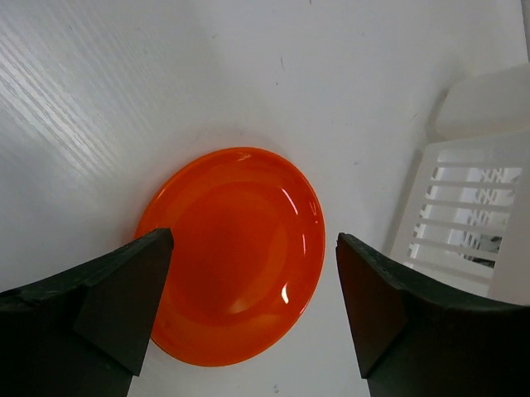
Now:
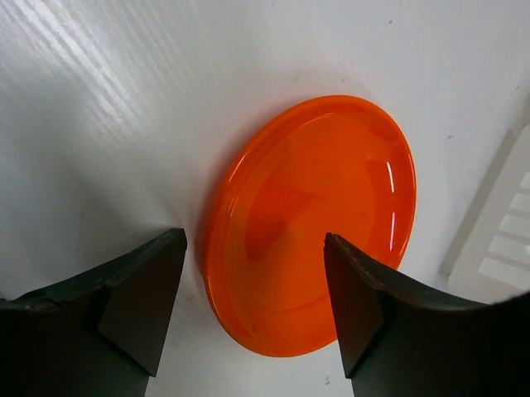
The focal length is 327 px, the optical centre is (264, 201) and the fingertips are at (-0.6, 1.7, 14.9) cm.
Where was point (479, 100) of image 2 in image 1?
[379, 130]
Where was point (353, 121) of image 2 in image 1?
[248, 167]
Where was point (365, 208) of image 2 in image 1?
[275, 234]
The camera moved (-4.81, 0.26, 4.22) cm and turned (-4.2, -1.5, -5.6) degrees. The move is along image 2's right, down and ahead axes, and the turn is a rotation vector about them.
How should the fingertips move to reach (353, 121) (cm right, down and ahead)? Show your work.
Same point in image 1: (248, 167)
Lens distortion: small
With the camera's turn undone = (248, 167) rotated by (4.2, 1.5, 5.6) degrees = (261, 142)
Parallax in x = 261 - 353 = -92 px
Pixels from centre = 261 - 264 = -3 px
Depth = (focal length * move right - pixels from centre * move ahead) / parallax = (327 * (-4.81) - (-3) * 4.22) / (-92) = (-1572.87 - (-12.66)) / (-92) = -1560.21 / (-92) = 17.0 cm
Right of the camera = (x - centre x) * depth / focal length = (353 - 264) * 17.0 / 327 = 4.6 cm
Down from the camera = (y - centre y) * depth / focal length = (121 - 201) * 17.0 / 327 = -4.2 cm
Offset = (right, down, depth) - fingertips = (4.6, -4.2, 17.0) - (-0.6, 1.7, 14.9) = (5.2, -5.9, 2.1) cm
Between the fingers? no
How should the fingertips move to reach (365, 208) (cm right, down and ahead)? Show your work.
Same point in image 1: (275, 234)
Lens distortion: small
With the camera's turn undone = (275, 234) rotated by (4.2, 1.5, 5.6) degrees = (281, 211)
Parallax in x = 281 - 365 = -84 px
Pixels from centre = 281 - 264 = 17 px
Depth = (focal length * move right - pixels from centre * move ahead) / parallax = (327 * (-4.81) - 17 * 4.22) / (-84) = (-1572.87 - 71.74) / (-84) = -1644.61 / (-84) = 19.6 cm
Right of the camera = (x - centre x) * depth / focal length = (365 - 264) * 19.6 / 327 = 6.1 cm
Down from the camera = (y - centre y) * depth / focal length = (208 - 201) * 19.6 / 327 = 0.4 cm
Offset = (right, down, depth) - fingertips = (6.1, 0.4, 19.6) - (-0.6, 1.7, 14.9) = (6.7, -1.3, 4.7) cm
Between the fingers? no
